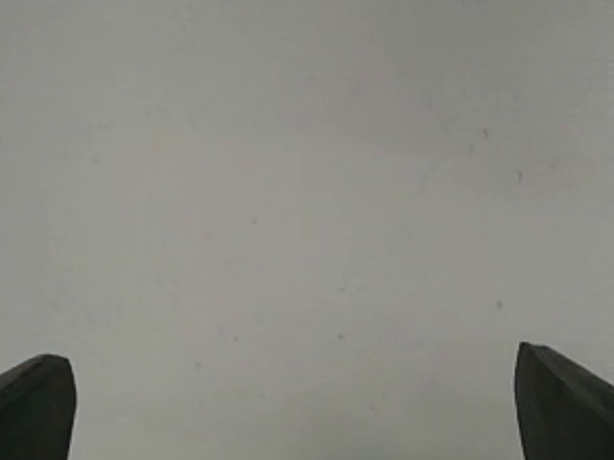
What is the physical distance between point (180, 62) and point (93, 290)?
0.341 ft

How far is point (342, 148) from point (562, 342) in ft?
0.341

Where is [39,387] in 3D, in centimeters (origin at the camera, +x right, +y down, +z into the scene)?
(-4.2, 2.5, 13.0)

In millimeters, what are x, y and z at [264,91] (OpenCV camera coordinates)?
(-16, -53, 323)

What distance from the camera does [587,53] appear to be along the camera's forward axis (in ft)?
0.885

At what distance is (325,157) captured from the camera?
12.24 inches

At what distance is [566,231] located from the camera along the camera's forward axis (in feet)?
0.893

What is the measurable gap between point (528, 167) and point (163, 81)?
153 millimetres

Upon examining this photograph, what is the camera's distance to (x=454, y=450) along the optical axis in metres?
0.289

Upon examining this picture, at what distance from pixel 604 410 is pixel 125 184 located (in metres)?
0.275

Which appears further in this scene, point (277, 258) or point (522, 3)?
point (277, 258)

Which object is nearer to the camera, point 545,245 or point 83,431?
point 545,245

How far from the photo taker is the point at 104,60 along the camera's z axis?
1.173 ft

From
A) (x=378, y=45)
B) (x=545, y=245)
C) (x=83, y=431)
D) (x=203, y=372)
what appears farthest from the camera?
(x=83, y=431)

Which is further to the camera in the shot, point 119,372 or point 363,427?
point 119,372

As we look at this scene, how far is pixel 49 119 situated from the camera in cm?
37.1

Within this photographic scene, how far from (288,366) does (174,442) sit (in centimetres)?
6.4

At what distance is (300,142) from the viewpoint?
31.6 centimetres

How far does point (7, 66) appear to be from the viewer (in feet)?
1.255

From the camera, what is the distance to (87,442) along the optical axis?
362 millimetres

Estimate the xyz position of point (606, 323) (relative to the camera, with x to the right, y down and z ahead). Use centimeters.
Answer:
(9.7, 3.0, 26.6)

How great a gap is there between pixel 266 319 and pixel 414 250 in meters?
0.066

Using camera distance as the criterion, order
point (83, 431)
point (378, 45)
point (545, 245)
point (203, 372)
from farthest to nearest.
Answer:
point (83, 431)
point (203, 372)
point (378, 45)
point (545, 245)
